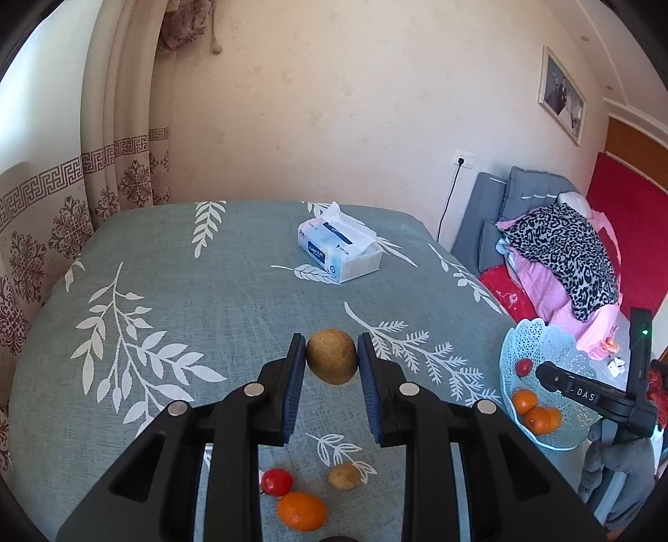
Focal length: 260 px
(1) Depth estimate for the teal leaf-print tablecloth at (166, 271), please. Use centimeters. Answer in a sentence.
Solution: The z-distance from the camera to the teal leaf-print tablecloth at (166, 271) is 34.4 cm.
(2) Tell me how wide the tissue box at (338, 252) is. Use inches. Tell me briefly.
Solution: The tissue box at (338, 252) is roughly 5.5 in across.
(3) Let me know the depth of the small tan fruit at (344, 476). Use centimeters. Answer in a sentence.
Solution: The camera is separated from the small tan fruit at (344, 476) by 16.6 cm.
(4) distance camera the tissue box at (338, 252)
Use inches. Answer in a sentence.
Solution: Along the camera's viewing axis, the tissue box at (338, 252) is 15.4 in out.
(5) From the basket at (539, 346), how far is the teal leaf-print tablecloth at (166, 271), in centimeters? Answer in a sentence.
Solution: The estimated distance from the teal leaf-print tablecloth at (166, 271) to the basket at (539, 346) is 61.1 cm.
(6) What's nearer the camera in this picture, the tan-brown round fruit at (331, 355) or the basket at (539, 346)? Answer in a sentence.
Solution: In the depth comparison of the tan-brown round fruit at (331, 355) and the basket at (539, 346), the closer one is the tan-brown round fruit.
